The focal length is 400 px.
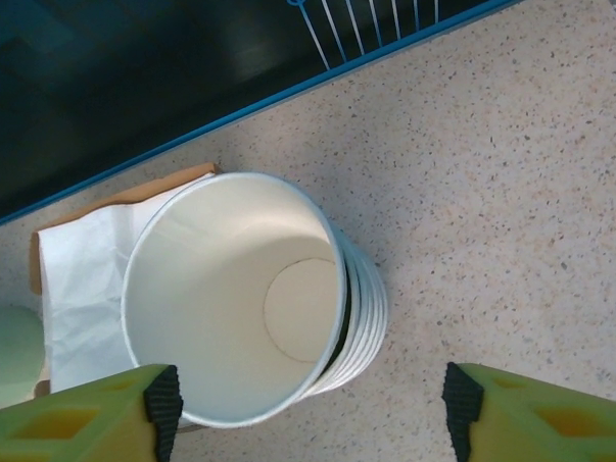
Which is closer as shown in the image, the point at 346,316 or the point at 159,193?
the point at 346,316

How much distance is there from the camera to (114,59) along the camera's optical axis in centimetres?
33.0

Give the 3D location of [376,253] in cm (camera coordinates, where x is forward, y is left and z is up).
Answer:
(33.7, -5.7, -1.9)

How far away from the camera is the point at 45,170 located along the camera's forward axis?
0.441 metres

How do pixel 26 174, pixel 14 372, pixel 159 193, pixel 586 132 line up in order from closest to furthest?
pixel 586 132, pixel 159 193, pixel 14 372, pixel 26 174

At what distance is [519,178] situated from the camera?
1.036 ft

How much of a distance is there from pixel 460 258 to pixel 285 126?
0.666ft

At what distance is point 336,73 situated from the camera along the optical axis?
15.50 inches

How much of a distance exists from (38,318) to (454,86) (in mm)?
486

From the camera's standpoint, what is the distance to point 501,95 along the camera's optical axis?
13.20 inches

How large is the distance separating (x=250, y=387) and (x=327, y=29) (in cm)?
30.8

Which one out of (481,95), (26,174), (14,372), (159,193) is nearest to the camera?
(481,95)

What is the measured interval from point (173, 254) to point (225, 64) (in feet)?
0.832

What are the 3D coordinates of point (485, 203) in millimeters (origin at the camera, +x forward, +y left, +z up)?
(319, -142, 22)

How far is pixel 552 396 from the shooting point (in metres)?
0.071

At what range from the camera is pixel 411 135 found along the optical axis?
351 mm

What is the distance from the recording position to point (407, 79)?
364mm

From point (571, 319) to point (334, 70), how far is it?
0.296 metres

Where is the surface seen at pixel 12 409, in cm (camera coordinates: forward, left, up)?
(6.8, 5.2, -3.1)

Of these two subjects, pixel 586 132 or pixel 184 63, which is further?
pixel 184 63

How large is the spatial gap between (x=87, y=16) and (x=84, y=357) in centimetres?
27.9

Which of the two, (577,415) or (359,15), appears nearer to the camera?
(577,415)

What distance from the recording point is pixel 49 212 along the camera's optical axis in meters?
0.466
